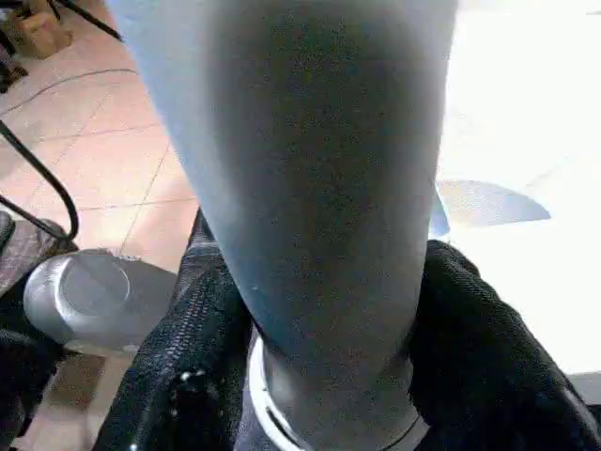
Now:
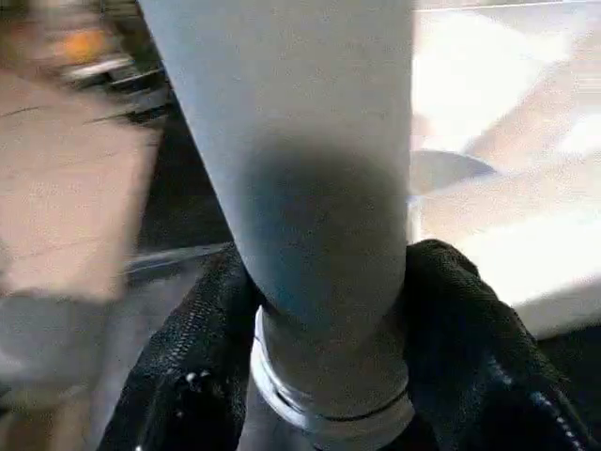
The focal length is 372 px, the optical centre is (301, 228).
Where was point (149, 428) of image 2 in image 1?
on the gripper
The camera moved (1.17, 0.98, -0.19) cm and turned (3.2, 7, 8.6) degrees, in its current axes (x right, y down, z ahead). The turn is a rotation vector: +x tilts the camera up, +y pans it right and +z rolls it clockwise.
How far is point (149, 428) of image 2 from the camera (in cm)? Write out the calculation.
In image 1: it moves with the camera, so can't triangulate
Estimated depth ≈ 5.6 cm
